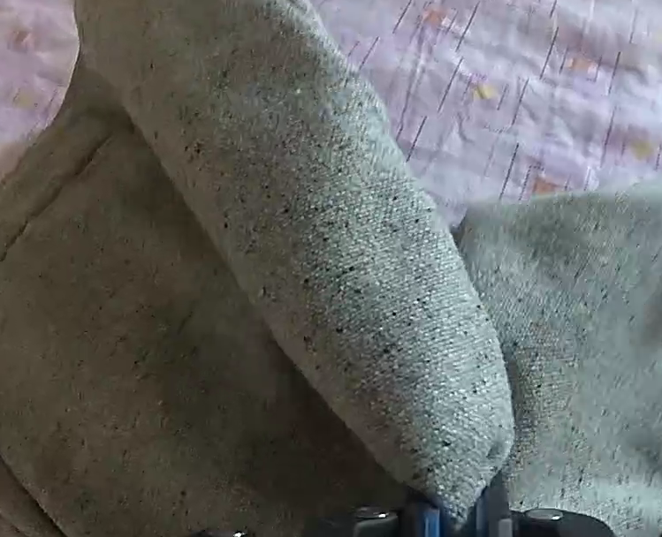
<question>Tell me how far into the scene the point at (x=166, y=49) sits, measured from the camera.
A: 9 in
B: 13 in
C: 6 in</question>
<answer>C</answer>
<question>Quick check: how far is the point at (x=460, y=388) from the point at (x=216, y=395)?
A: 3 in
B: 1 in
C: 4 in
D: 2 in</question>
<answer>C</answer>
<question>Which sits closer to the camera, the point at (x=460, y=388) or the point at (x=216, y=395), in this frame?
A: the point at (x=216, y=395)
B: the point at (x=460, y=388)</question>
<answer>B</answer>
<question>Which one is closer to the lens, the point at (x=363, y=56) or the point at (x=379, y=402), in this image?
A: the point at (x=363, y=56)
B: the point at (x=379, y=402)</question>
<answer>B</answer>
